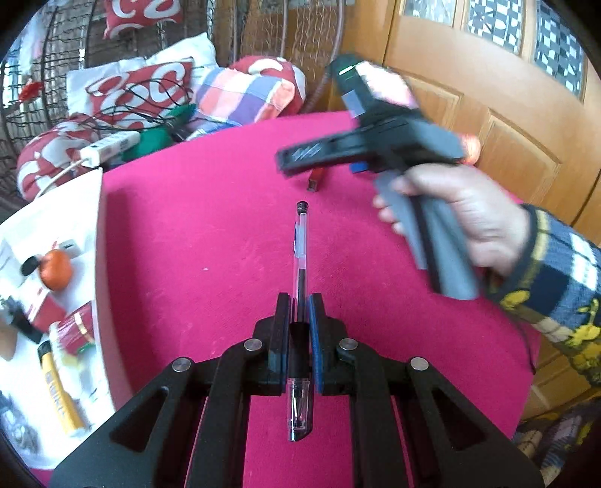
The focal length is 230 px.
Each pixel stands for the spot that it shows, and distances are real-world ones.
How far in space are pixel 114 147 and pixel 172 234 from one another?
0.897 ft

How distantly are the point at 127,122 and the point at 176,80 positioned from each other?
0.714 feet

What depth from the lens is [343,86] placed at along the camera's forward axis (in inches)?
5.96

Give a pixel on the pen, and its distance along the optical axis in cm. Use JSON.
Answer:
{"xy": [301, 285], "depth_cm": 12.6}

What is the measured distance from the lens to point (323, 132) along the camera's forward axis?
40.2cm

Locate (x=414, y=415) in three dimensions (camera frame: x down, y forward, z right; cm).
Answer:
(4.9, 4.7, 3.4)

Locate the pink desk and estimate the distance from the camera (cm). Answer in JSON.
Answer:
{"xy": [188, 244], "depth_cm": 19.6}

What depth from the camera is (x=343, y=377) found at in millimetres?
66

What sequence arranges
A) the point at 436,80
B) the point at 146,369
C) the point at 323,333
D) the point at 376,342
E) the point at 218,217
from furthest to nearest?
the point at 436,80 > the point at 218,217 > the point at 376,342 > the point at 146,369 > the point at 323,333

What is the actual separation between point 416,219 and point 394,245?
75 millimetres

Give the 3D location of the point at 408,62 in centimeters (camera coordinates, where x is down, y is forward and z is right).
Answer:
(-51.8, 44.4, 31.4)

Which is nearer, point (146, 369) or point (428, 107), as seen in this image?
point (146, 369)

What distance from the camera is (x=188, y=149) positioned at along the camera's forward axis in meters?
0.318

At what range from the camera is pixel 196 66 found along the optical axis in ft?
1.848

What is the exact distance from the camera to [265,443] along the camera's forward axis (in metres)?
0.102

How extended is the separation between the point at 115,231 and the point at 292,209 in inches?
7.79

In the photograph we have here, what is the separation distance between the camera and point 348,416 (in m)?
0.118

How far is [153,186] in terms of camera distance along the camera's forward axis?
24.7 centimetres

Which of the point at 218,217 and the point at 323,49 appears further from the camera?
the point at 323,49
